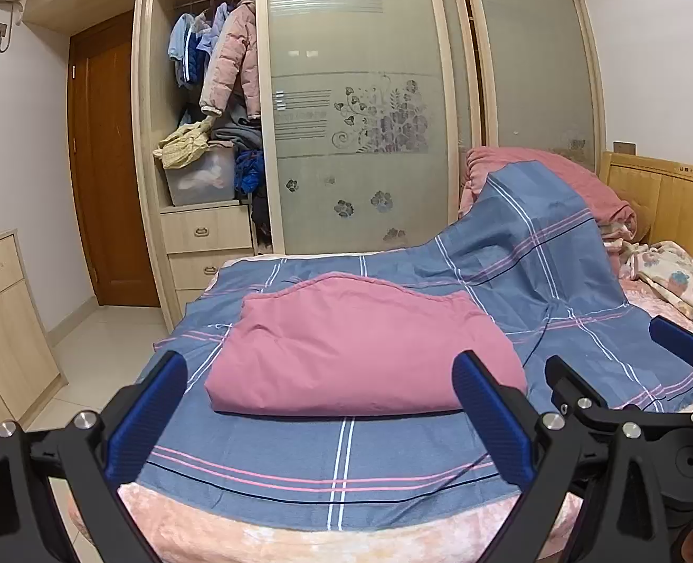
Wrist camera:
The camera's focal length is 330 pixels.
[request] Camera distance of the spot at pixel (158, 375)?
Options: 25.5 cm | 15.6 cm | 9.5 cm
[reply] 9.5 cm
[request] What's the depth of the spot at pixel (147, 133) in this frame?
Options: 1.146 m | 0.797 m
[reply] 1.146 m
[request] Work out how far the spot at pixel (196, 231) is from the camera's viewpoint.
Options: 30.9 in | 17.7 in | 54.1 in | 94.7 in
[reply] 54.1 in
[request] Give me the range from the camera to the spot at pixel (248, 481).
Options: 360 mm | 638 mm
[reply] 360 mm
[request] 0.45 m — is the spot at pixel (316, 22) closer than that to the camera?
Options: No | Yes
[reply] No
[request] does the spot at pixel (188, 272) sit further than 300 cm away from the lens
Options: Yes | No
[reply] No
